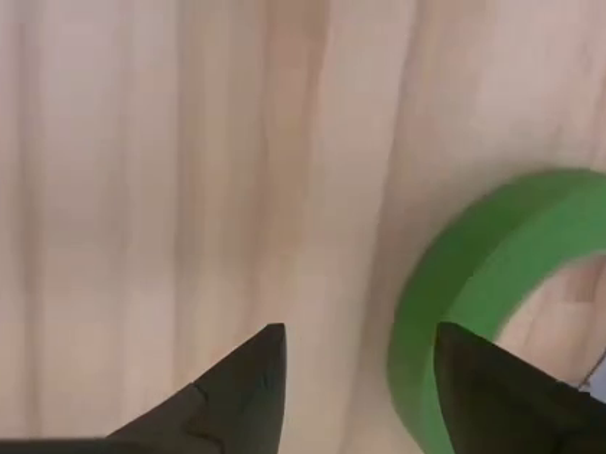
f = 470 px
Input: lateral delta fingertips to the green roll near (556,325)
A) 7.7 centimetres left
B) 7.7 centimetres right
Output: B) 7.7 centimetres right
Input: how far ahead of the gripper tips is the green roll near (556,325) along its axis
A) 1.4 centimetres
B) 2.9 centimetres
C) 5.9 centimetres
Output: C) 5.9 centimetres
